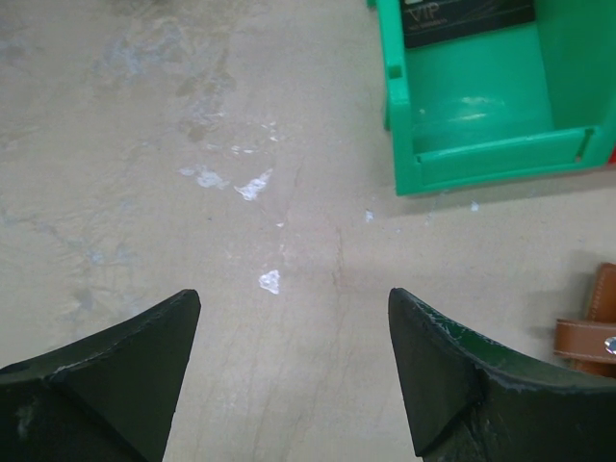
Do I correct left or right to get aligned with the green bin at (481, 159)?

Right

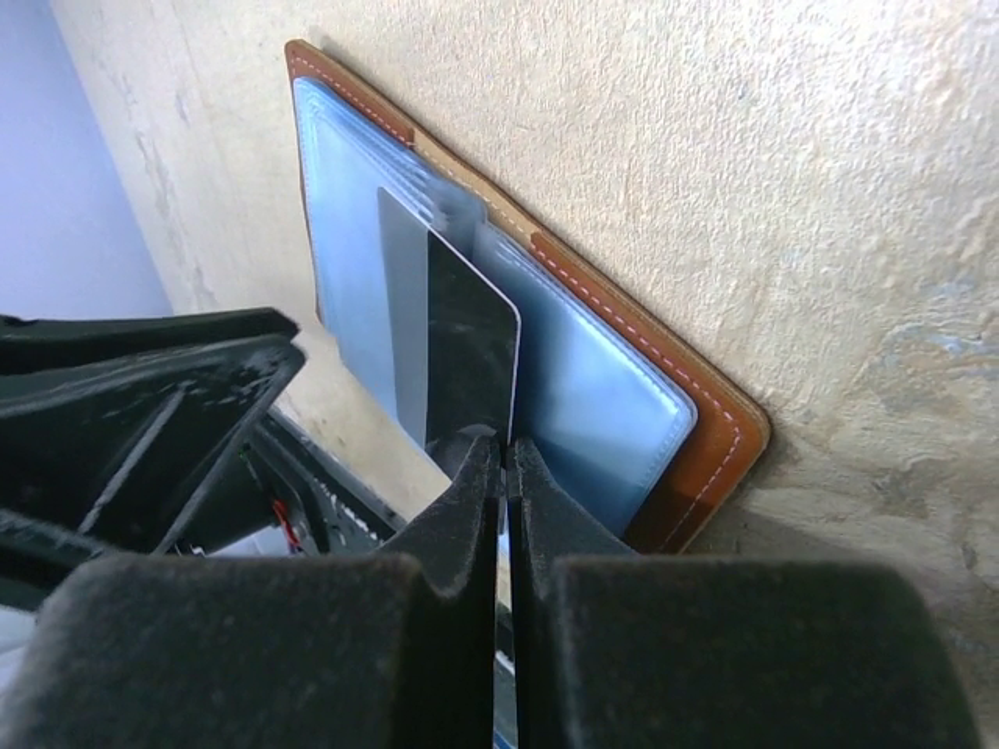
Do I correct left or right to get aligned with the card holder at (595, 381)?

Right

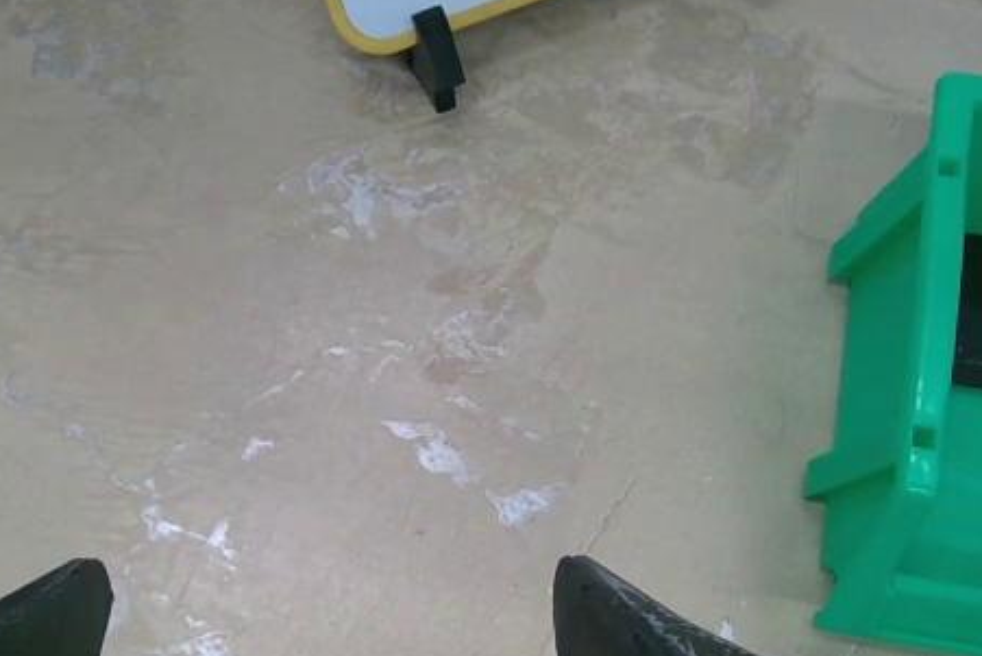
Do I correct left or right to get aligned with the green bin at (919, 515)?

Right

